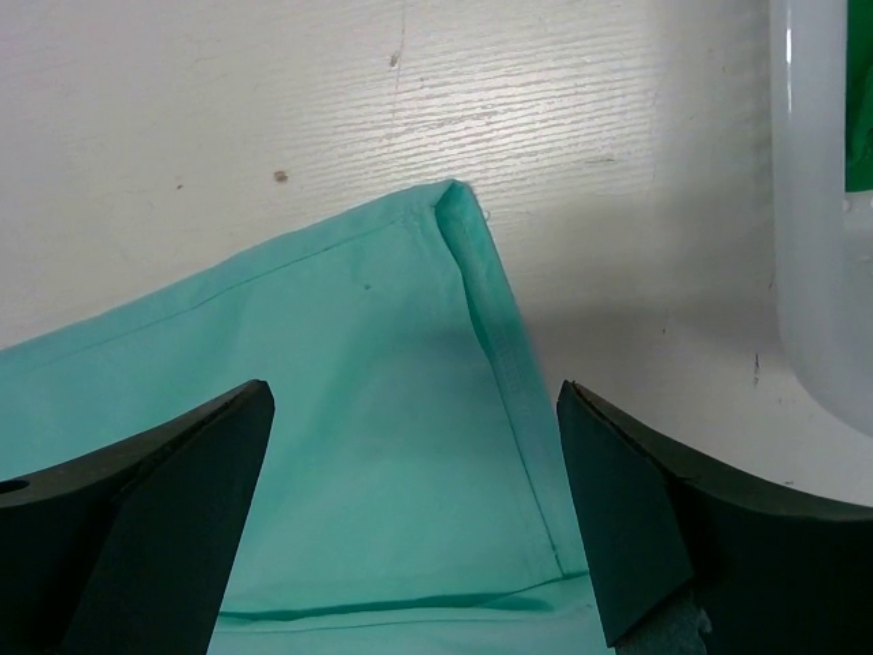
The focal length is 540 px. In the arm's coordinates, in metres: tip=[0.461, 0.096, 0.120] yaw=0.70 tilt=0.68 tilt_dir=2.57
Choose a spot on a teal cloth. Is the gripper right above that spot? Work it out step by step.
Teal cloth: pixel (413, 519)
Going straight down, the gripper lands at: (476, 319)
Error right in the image ≈ -0.032 m
Error up in the image ≈ -0.112 m
Image right, in the arm's axes = (cos(yaw), sin(yaw)) = (cos(0.70), sin(0.70)) = (0.765, 0.644)
Image up, in the arm's axes = (-sin(yaw), cos(yaw)) = (-0.644, 0.765)
Move = error right * image right + error up * image up = -0.032 * (0.765, 0.644) + (-0.112) * (-0.644, 0.765) = (0.048, -0.106) m
Goal = tip + move = (0.461, 0.096) + (0.048, -0.106) = (0.509, -0.010) m
Length of the move = sqrt(0.048^2 + (-0.106)^2) = 0.116 m
Lined up (within 0.02 m)? 0.116 >= 0.02, so no
